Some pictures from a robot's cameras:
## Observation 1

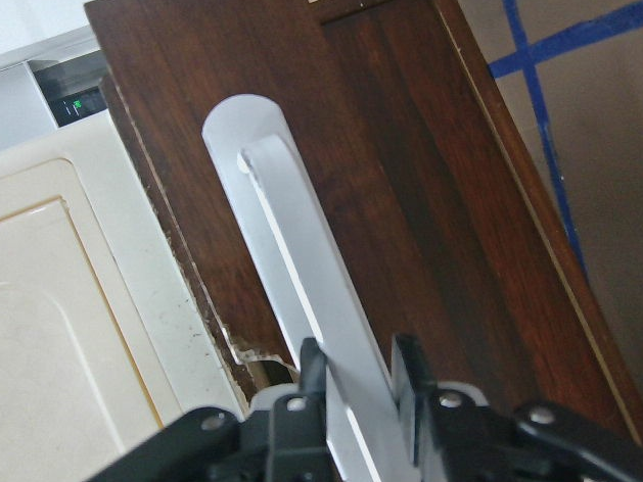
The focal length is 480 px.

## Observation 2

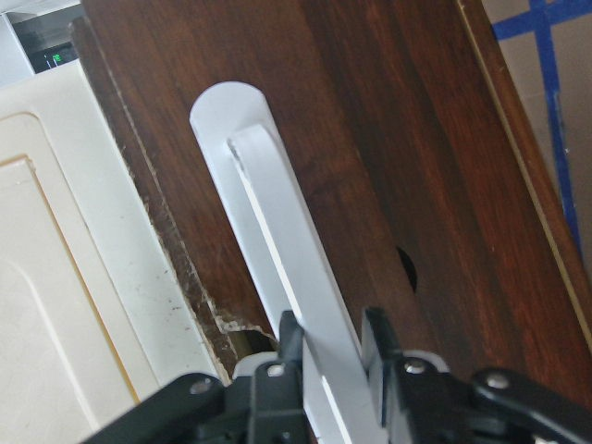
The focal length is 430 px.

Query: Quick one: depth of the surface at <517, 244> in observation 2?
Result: 9.4 inches from the camera.
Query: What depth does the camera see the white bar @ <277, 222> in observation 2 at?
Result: Depth: 5.4 inches.
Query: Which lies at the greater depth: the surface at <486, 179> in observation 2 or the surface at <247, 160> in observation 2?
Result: The surface at <486, 179> in observation 2 is more distant.
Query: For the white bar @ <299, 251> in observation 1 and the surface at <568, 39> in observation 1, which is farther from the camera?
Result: The surface at <568, 39> in observation 1 is deeper.
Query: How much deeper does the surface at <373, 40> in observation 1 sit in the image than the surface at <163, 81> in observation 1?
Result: Depth difference is 4.1 inches.
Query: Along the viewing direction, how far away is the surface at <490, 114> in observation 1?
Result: About 10.9 inches from the camera.
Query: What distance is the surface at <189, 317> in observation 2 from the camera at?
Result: 8.4 inches from the camera.
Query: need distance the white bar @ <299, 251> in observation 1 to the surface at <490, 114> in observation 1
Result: Straight line: 7.5 inches.
